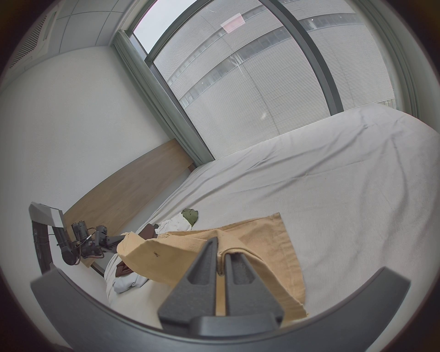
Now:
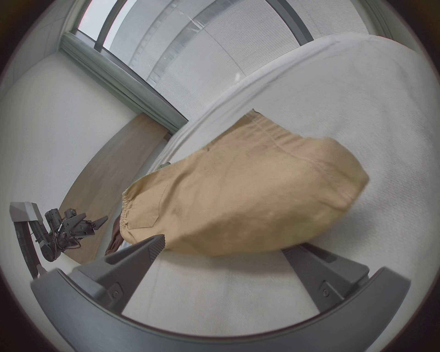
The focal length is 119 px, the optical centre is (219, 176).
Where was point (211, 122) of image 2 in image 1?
[241, 190]
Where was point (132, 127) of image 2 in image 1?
[163, 150]
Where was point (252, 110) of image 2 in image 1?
[278, 213]
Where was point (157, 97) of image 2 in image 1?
[192, 131]
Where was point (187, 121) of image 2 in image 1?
[212, 158]
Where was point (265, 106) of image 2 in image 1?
[288, 210]
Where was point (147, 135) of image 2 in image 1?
[174, 162]
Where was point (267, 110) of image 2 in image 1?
[288, 216]
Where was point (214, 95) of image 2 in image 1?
[243, 143]
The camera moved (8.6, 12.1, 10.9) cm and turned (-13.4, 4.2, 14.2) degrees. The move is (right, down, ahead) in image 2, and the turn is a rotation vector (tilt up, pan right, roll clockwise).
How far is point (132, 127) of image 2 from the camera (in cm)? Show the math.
Same point in image 1: (163, 150)
Lens distortion: too large to triangulate
Estimated depth ≈ 98.9 cm
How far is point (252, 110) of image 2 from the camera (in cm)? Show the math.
Same point in image 1: (278, 213)
Lens distortion: too large to triangulate
Estimated depth ≈ 22.1 cm
